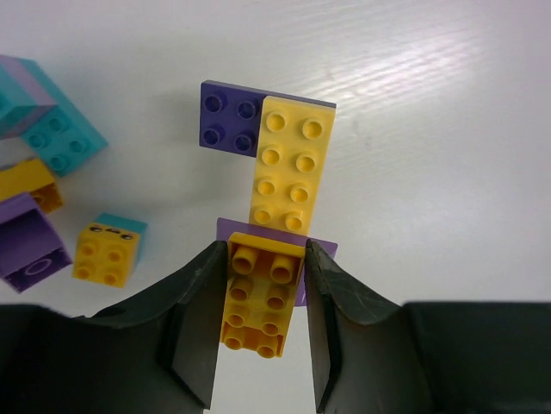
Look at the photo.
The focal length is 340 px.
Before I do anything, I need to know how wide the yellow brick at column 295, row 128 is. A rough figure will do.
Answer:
3 cm
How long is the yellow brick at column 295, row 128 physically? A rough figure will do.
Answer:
6 cm
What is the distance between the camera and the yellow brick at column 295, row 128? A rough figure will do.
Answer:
14 cm
